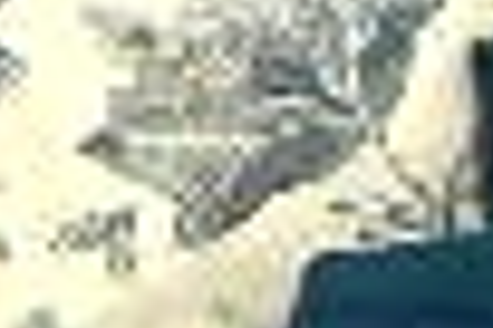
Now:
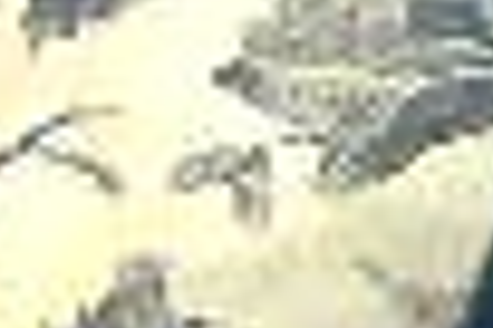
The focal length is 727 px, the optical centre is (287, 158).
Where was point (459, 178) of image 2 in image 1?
[294, 226]
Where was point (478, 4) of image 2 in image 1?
[310, 61]
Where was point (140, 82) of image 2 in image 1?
[18, 156]
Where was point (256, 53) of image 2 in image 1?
[116, 122]
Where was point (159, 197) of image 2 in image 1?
[43, 260]
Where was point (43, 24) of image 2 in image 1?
out of view
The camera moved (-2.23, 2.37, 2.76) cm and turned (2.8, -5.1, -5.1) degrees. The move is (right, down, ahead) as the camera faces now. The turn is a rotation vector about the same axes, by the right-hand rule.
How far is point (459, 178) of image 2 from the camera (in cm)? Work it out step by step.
In image 1: (294, 226)
Lens distortion: small
Without the rotation = (294, 226) rotated by (-2.8, 5.1, 5.1) degrees = (351, 266)
Shift in x = 351 - 459 = -108 px
Pixels from centre = 351 - 287 = 64 px
Depth = (focal length * move right - pixels from centre * move ahead) / shift = (727 * (-2.23) - 64 * 2.76) / (-108) = (-1621.21 - 176.64) / (-108) = -1797.85 / (-108) = 16.6 cm
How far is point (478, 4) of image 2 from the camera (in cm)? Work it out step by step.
In image 1: (310, 61)
Lens distortion: too large to triangulate
Depth ~ 18.7 cm
